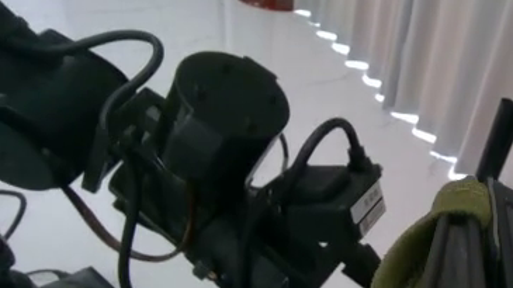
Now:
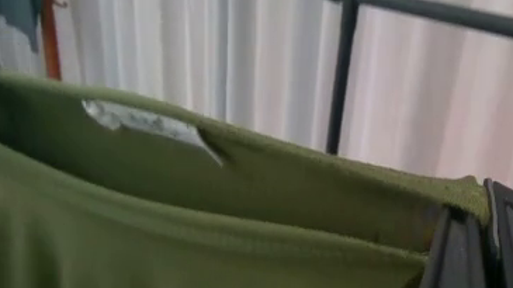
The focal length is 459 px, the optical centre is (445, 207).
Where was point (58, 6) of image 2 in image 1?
out of view
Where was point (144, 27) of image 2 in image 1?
out of view
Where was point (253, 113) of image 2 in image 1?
out of view
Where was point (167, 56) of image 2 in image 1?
out of view
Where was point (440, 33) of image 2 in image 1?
out of view
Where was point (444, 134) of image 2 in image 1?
out of view
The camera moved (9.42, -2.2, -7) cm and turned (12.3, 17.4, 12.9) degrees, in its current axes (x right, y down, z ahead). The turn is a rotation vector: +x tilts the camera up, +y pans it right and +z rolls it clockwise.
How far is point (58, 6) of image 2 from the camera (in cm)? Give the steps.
Same point in image 1: out of view, so can't triangulate
Depth by eye ≈ 231.3 cm
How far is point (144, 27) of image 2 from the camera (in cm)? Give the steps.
Same point in image 1: out of view, so can't triangulate
Depth by eye ≈ 203.6 cm
